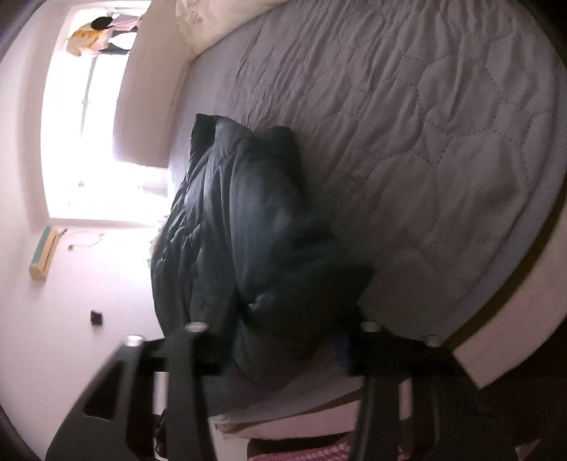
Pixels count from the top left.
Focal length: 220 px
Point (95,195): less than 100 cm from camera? No.
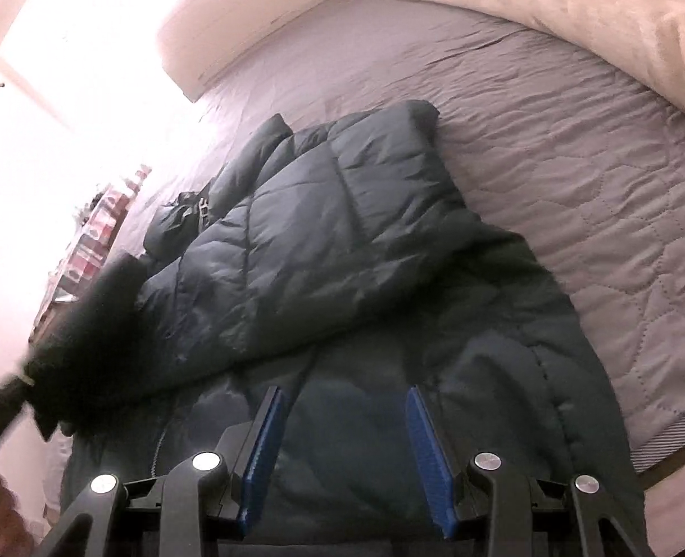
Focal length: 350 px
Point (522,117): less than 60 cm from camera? Yes.
